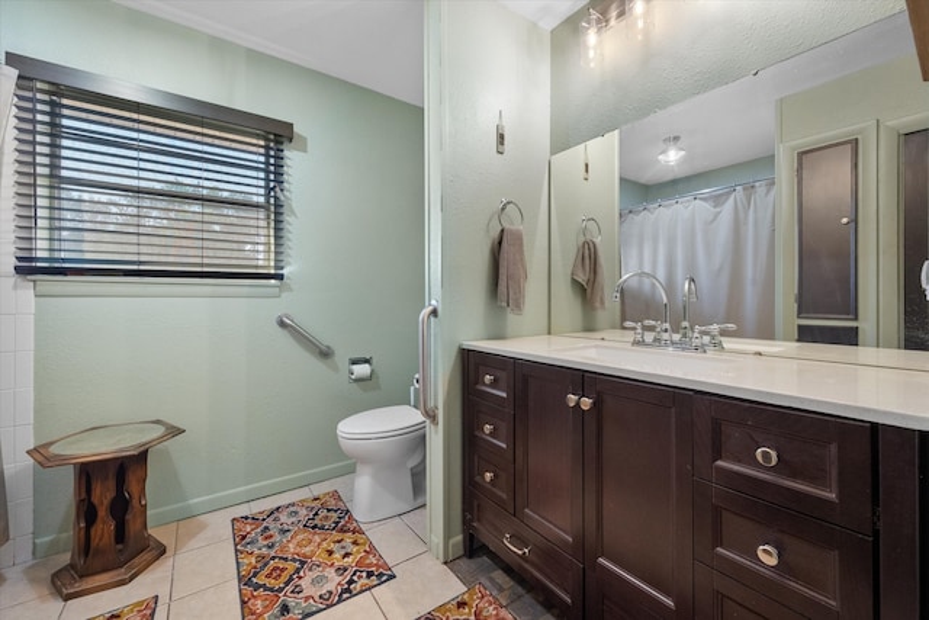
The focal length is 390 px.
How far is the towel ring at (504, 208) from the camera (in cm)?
177.7
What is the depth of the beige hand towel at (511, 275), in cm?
169.6
